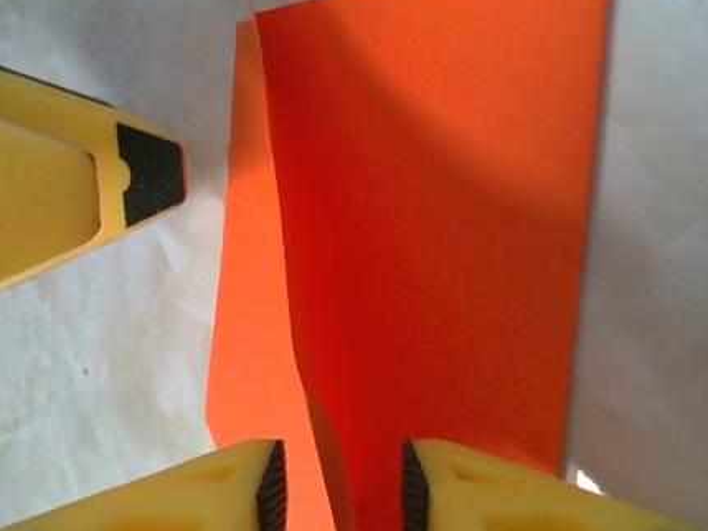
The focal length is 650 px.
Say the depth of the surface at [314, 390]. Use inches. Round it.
6 inches.
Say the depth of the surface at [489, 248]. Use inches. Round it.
4 inches.
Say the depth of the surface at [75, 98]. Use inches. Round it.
6 inches.
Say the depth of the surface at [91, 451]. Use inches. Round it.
9 inches.
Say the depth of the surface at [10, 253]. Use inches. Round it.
4 inches.
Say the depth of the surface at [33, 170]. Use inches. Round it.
4 inches.
